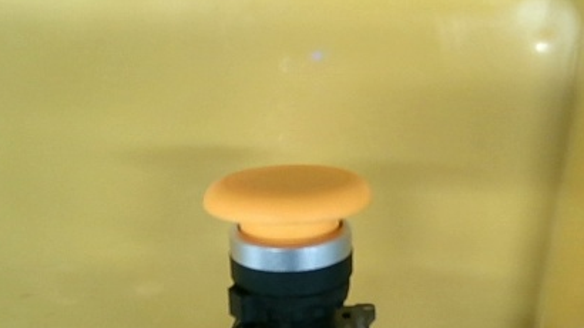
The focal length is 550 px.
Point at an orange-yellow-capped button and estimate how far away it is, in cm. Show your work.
Position in the image: (282, 204)
Edge pixels: (204, 206), (365, 206)
Size in the image = 365 - 204 = 161 px
Real size ~ 3.9 cm
Depth = focal length * real size / size in the image = 550 * 3.9 / 161 = 13.3 cm
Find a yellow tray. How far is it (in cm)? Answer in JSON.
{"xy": [121, 33], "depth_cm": 17.2}
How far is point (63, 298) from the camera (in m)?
0.200
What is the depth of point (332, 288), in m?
0.132
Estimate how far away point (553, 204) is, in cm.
19.2
